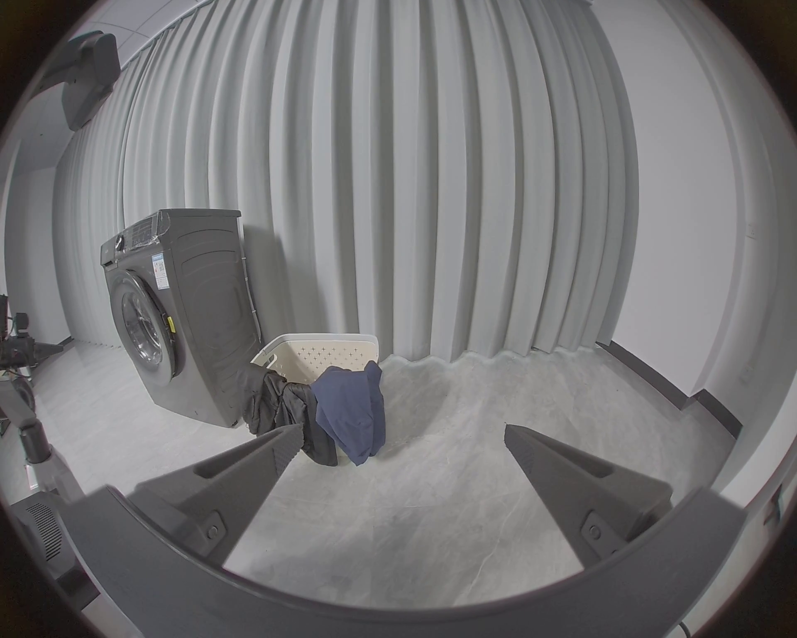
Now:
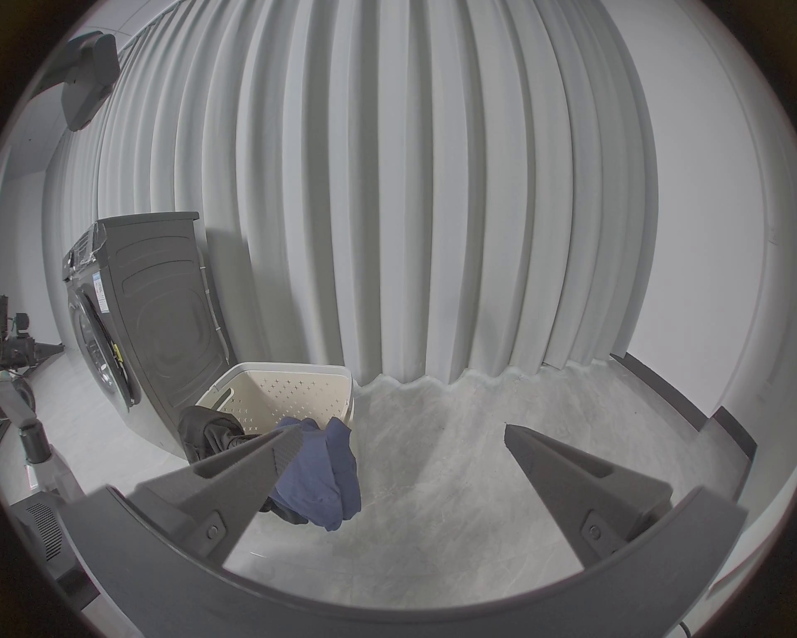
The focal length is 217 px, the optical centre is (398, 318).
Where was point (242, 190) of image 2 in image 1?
[277, 194]
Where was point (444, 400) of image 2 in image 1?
[446, 374]
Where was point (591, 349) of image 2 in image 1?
[577, 336]
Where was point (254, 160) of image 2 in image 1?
[289, 170]
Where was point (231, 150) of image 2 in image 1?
[265, 158]
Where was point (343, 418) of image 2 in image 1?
[375, 364]
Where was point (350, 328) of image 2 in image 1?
[368, 312]
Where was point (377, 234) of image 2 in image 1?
[392, 234]
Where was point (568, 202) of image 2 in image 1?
[550, 207]
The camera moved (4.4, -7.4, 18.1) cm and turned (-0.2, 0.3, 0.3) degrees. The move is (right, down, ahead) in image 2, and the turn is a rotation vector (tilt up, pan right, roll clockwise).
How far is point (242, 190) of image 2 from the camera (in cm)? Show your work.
Same point in image 1: (277, 194)
Lens distortion: too large to triangulate
Depth by eye ≈ 66.9 cm
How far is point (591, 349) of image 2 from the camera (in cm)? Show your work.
Same point in image 1: (577, 336)
Lens distortion: too large to triangulate
Depth by eye ≈ 98.7 cm
